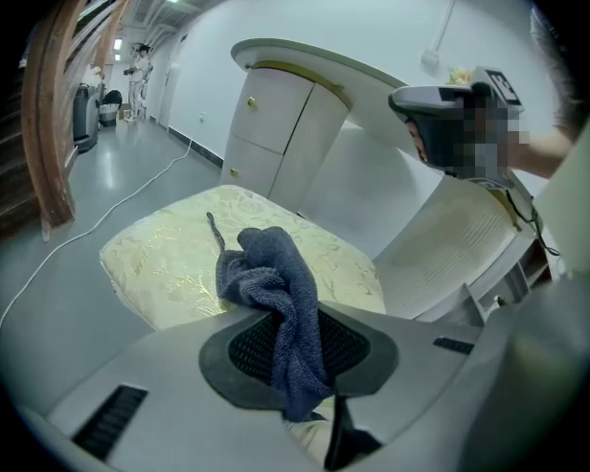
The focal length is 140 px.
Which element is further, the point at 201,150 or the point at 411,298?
the point at 201,150

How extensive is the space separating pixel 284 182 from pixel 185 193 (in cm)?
74.4

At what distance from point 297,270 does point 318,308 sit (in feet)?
0.095

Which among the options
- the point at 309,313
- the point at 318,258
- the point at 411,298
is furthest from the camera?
the point at 411,298

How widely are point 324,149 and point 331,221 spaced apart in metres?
0.515

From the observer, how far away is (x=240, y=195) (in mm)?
228

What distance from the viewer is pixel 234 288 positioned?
0.323 feet

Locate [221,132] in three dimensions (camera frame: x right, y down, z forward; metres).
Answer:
(-0.685, -0.963, 1.091)

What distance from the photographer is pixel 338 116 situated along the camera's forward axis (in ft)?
1.233

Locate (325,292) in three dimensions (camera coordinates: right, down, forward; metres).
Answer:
(0.033, 0.063, 0.153)

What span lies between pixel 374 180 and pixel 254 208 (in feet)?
2.435

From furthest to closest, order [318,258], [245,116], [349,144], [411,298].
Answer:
[349,144] → [411,298] → [245,116] → [318,258]

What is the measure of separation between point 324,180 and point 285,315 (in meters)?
0.863

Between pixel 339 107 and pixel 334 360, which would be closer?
pixel 334 360

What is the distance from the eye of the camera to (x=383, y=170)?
0.660 meters

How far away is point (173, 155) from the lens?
1.062 meters

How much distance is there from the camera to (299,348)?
82 mm

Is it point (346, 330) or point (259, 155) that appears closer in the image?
point (346, 330)

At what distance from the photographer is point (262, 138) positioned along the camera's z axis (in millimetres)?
363

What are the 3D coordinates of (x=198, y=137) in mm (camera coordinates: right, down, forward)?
(-1080, -1101, 1253)

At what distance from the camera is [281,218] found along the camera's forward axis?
0.224 metres

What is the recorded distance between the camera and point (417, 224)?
394 mm
